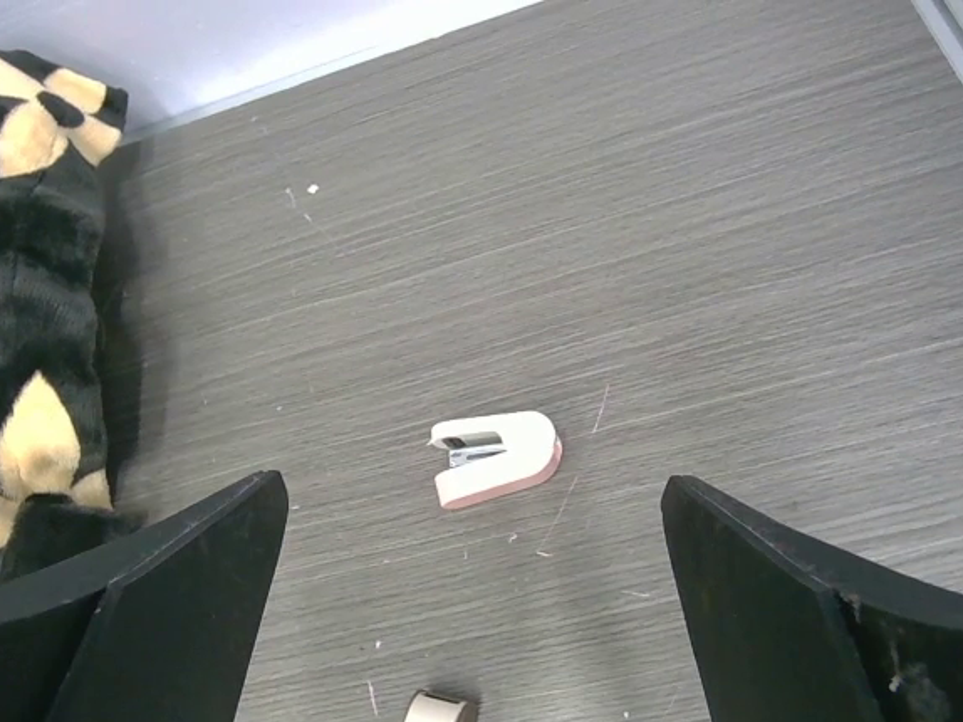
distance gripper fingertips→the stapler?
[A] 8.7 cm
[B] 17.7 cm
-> B
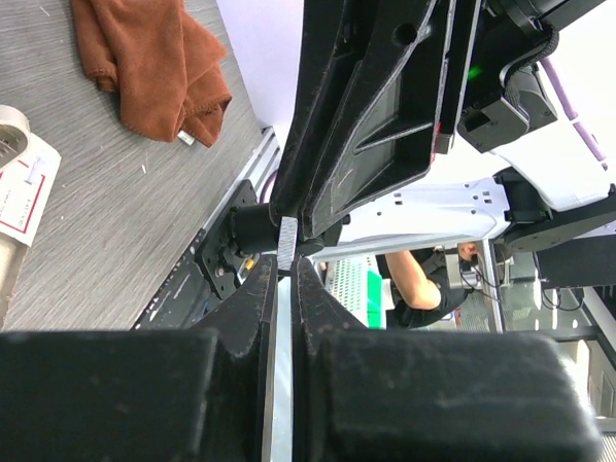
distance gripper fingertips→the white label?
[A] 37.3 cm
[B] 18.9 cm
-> B
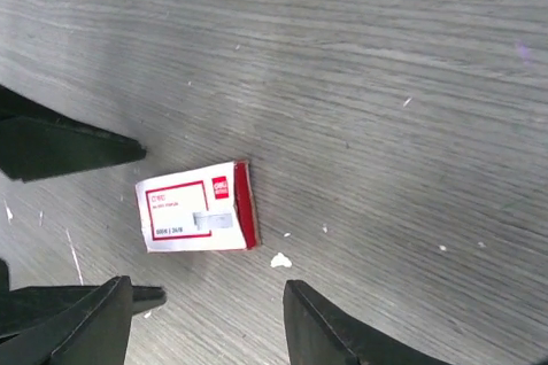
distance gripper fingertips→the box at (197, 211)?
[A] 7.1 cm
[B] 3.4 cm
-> A
